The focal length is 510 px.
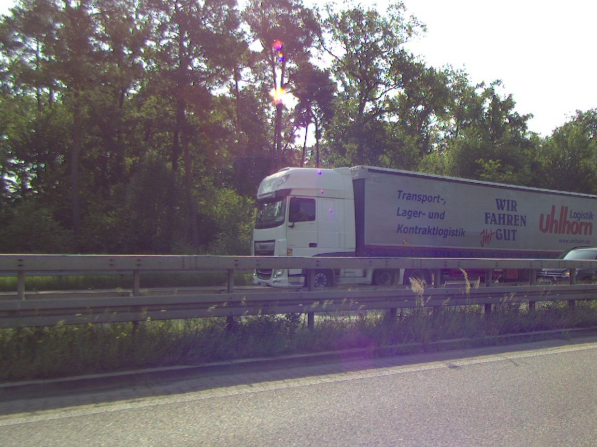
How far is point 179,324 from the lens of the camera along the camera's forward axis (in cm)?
725

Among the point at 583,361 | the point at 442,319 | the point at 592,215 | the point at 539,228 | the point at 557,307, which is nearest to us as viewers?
the point at 583,361

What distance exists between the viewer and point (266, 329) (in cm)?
726

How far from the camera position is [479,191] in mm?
18662

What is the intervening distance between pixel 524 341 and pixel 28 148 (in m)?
49.8

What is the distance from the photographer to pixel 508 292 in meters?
9.67

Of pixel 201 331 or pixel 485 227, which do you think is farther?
pixel 485 227

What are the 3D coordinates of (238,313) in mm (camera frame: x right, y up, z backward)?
(-936, -1383, -8172)

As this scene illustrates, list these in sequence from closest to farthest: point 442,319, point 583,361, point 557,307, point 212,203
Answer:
point 583,361 → point 442,319 → point 557,307 → point 212,203

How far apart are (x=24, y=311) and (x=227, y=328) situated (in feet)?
7.90

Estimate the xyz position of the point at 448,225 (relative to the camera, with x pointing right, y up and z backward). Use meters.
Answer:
(5.40, -0.08, -17.94)

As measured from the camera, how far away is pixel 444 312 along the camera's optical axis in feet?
28.3

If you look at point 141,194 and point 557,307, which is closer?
point 557,307

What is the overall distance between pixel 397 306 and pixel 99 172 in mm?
52498

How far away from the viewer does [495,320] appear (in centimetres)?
853

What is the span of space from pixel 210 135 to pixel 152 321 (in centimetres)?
2777

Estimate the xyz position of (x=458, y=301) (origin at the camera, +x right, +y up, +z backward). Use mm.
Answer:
(3198, -1509, -9918)

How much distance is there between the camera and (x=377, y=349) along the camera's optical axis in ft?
23.6

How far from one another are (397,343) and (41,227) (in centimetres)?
3060

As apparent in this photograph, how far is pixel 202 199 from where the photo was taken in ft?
136

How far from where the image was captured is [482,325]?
334 inches

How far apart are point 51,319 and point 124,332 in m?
0.82

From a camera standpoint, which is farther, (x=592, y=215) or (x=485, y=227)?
(x=592, y=215)
